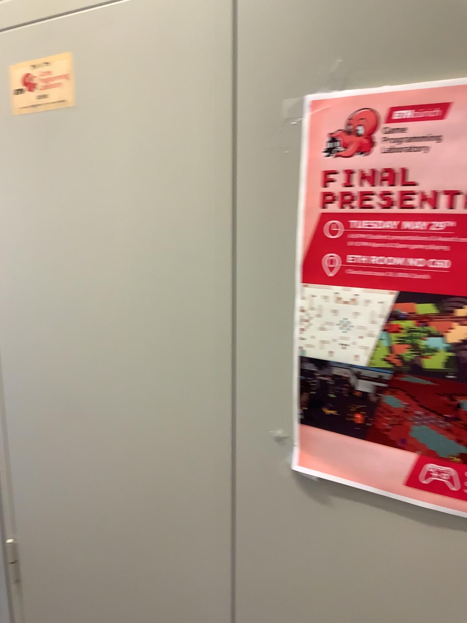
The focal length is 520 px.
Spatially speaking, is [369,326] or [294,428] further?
[294,428]

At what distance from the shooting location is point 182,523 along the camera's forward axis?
29.3 inches

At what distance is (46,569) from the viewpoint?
3.04ft

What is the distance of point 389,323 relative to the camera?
53 centimetres

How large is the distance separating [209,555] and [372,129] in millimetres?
588

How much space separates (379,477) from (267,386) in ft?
0.52

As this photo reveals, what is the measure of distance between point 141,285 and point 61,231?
0.17 m

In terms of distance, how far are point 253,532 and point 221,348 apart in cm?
25

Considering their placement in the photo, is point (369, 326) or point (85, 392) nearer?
point (369, 326)

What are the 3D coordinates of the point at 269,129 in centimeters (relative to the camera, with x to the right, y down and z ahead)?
(4, -19, 57)

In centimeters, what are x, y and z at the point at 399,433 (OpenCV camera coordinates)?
(17, 13, 55)

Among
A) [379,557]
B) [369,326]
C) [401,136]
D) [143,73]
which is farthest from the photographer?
[143,73]

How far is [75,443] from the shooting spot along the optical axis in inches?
32.7

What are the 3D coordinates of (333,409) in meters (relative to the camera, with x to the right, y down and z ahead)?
(0.11, 0.12, 0.58)

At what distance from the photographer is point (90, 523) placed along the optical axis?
33.3 inches

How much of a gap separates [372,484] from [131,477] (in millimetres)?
370

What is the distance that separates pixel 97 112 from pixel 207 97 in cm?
18

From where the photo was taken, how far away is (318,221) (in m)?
0.56

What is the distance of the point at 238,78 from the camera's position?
58 centimetres

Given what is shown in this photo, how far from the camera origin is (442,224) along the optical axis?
49 cm

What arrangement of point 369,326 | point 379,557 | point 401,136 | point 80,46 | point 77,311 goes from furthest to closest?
1. point 77,311
2. point 80,46
3. point 379,557
4. point 369,326
5. point 401,136

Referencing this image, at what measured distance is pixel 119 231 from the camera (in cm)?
71
